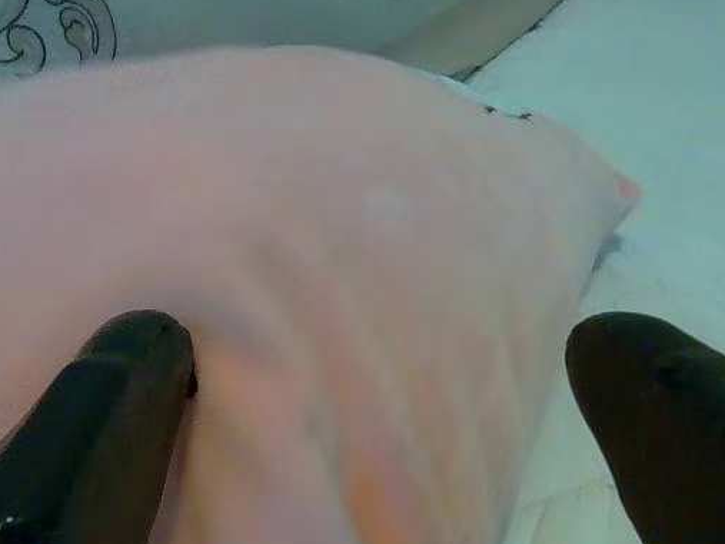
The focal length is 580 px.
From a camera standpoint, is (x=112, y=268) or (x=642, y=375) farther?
(x=112, y=268)

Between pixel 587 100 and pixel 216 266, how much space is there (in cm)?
49.5

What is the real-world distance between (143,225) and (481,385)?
94 mm

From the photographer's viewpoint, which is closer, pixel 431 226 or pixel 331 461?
pixel 331 461

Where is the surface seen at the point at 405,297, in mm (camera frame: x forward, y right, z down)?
(148, 11, 6)

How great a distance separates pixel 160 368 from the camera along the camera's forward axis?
8.5 centimetres

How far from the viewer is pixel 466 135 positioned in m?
0.231

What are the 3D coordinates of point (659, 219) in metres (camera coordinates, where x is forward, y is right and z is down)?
(0.371, 0.185, -0.032)

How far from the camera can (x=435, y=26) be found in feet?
1.783

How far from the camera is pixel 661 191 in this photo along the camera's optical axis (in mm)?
400

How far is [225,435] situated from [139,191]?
6.0cm

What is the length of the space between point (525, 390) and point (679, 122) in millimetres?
405

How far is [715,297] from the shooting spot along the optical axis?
31.1 cm

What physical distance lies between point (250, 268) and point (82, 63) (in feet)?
0.758

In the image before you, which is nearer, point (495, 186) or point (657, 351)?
point (657, 351)

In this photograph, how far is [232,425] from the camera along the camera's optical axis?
3.84 inches

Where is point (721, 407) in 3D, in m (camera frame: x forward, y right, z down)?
(0.070, 0.042, 0.016)

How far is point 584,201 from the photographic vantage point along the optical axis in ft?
0.862

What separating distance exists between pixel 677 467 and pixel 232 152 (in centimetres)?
11.9

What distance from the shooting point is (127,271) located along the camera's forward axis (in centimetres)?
11.1

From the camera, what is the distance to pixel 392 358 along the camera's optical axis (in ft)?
0.438

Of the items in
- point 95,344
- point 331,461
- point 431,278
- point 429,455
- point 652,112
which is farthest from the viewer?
point 652,112

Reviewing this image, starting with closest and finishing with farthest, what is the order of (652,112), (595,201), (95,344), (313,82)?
(95,344), (313,82), (595,201), (652,112)
